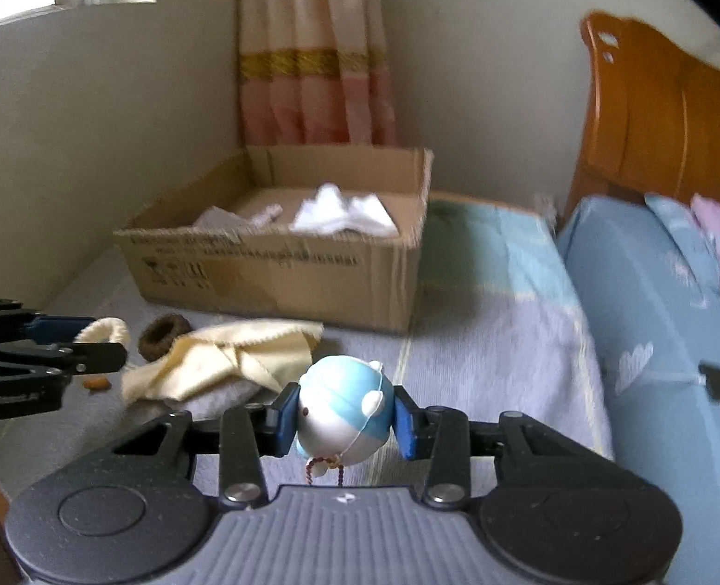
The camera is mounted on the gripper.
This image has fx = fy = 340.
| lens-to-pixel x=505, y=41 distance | 30.9 inches |
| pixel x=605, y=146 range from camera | 29.2 inches |
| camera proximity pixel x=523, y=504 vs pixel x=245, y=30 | pixel x=523, y=504 |
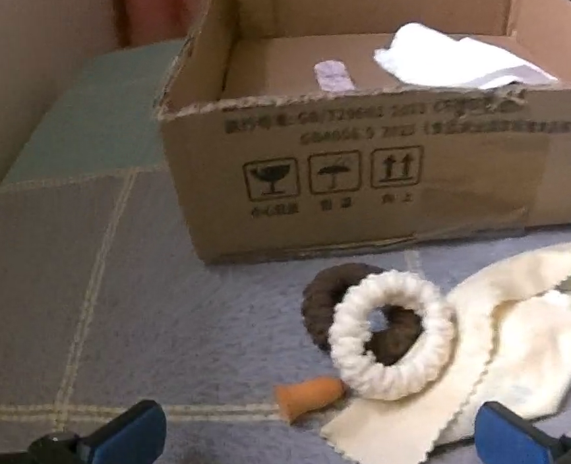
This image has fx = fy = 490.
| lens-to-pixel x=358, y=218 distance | 8.1 inches |
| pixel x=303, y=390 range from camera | 6.3 inches |
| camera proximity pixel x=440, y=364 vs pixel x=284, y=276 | pixel x=440, y=364 |
